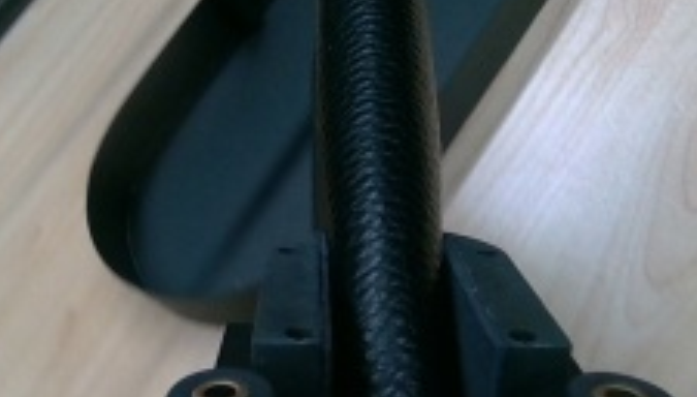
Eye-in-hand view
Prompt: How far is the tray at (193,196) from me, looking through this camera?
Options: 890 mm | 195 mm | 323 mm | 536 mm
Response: 323 mm

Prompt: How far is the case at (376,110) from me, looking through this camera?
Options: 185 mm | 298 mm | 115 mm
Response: 115 mm

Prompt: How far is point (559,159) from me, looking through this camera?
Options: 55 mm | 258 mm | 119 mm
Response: 258 mm

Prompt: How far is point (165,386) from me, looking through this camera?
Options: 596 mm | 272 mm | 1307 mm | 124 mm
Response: 272 mm

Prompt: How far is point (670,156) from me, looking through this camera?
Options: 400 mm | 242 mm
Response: 242 mm

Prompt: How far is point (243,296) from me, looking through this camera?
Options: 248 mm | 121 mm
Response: 248 mm

